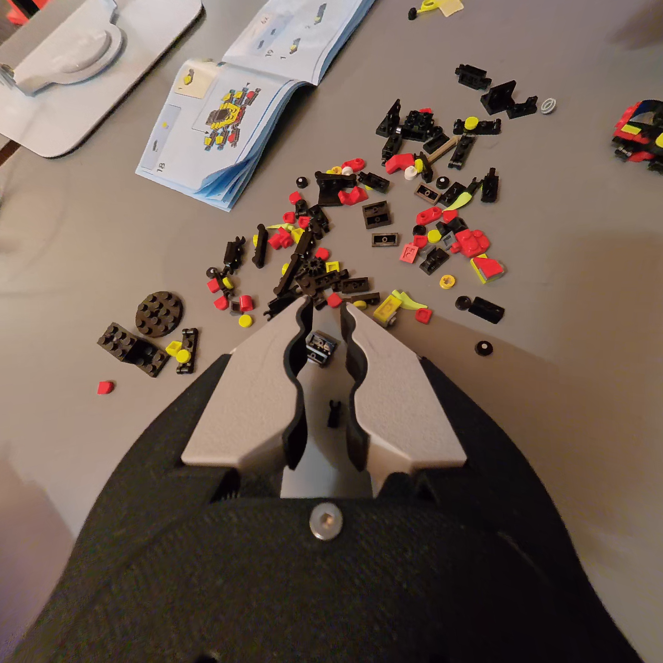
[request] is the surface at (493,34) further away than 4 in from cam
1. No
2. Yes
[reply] 2. Yes
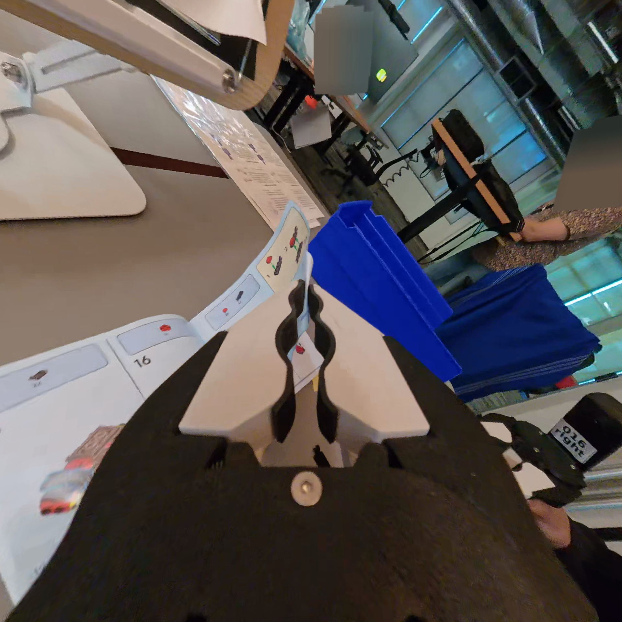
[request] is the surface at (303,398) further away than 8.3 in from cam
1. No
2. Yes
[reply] 2. Yes
